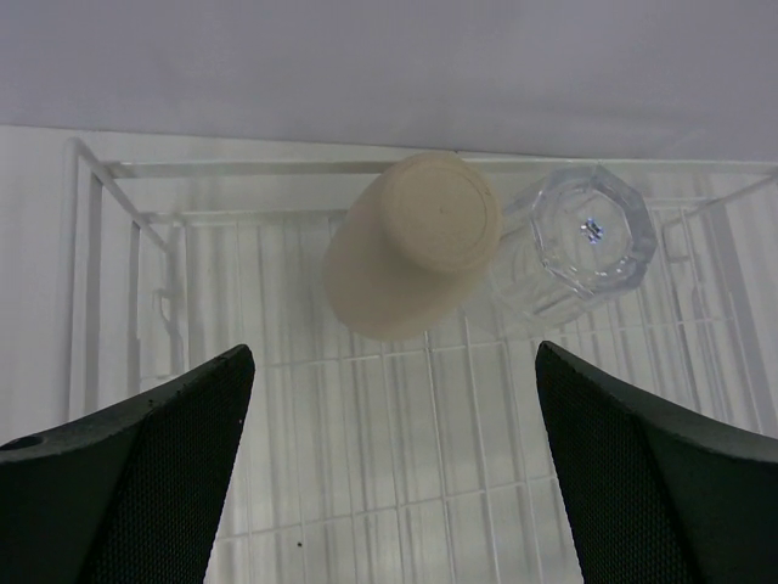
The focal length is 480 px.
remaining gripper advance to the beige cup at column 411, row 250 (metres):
0.048
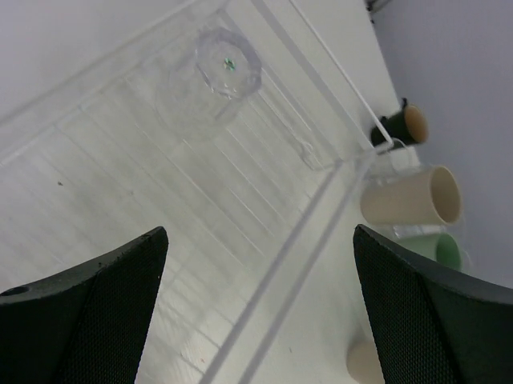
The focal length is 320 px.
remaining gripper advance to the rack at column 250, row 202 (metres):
0.174
